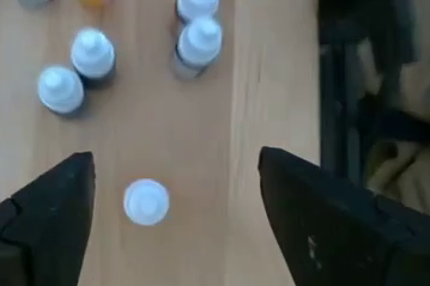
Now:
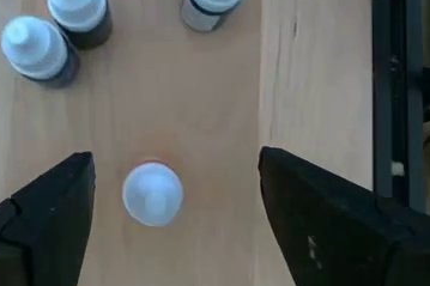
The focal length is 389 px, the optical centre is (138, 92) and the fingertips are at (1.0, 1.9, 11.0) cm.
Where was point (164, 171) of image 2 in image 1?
[155, 185]
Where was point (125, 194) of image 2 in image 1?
[124, 201]
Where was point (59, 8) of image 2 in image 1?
[80, 61]
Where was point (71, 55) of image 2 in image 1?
[84, 95]
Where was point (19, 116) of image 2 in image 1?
[42, 142]
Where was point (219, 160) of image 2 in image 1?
[198, 180]
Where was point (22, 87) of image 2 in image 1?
[43, 120]
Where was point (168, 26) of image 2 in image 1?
[160, 74]
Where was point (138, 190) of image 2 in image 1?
[134, 199]
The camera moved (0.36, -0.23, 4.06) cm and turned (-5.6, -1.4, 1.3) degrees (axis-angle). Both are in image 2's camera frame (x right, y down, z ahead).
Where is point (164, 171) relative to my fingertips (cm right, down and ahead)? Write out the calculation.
Same point in image 1: (155, 185)
Lens distortion: small
Without the rotation = (155, 185) rotated by (5.6, 1.4, -1.3) degrees = (166, 145)
Disparity in y = 145 − 171 = -26 px
Pixels from centre = 145 − 92 = 53 px
Depth = (focal length × move down − pixels from centre × move ahead) ÷ disparity = (389 × (-0.23) − 53 × 4.06) ÷ (-26) = (-89.47 − 215.18) ÷ (-26) = -304.65 ÷ (-26) = 11.7 cm
Right of the camera = (x − centre x) × depth ÷ focal length = (164 − 138) × 11.7 ÷ 389 = 0.8 cm
Down from the camera = (y − centre y) × depth ÷ focal length = (171 − 92) × 11.7 ÷ 389 = 2.4 cm
From the fingertips = (right, down, depth) − fingertips = (0.8, 2.4, 11.7) − (1.0, 1.9, 11.0) = (-0.2, 0.5, 0.7) cm
Would closing now pinch that exact spot? maybe
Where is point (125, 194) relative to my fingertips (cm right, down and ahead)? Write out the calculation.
Same point in image 1: (124, 201)
Lens distortion: small
Without the rotation = (124, 201) rotated by (5.6, 1.4, -1.3) degrees = (136, 161)
Disparity in y = 161 − 194 = -33 px
Pixels from centre = 161 − 92 = 69 px
Depth = (focal length × move down − pixels from centre × move ahead) ÷ disparity = (389 × (-0.23) − 69 × 4.06) ÷ (-33) = (-89.47 − 280.14) ÷ (-33) = -369.61 ÷ (-33) = 11.2 cm
Right of the camera = (x − centre x) × depth ÷ focal length = (125 − 138) × 11.2 ÷ 389 = -0.4 cm
Down from the camera = (y − centre y) × depth ÷ focal length = (194 − 92) × 11.2 ÷ 389 = 2.9 cm
From the fingertips = (right, down, depth) − fingertips = (-0.4, 2.9, 11.2) − (1.0, 1.9, 11.0) = (-1.4, 1.0, 0.2) cm
Would closing now pinch that exact spot? maybe
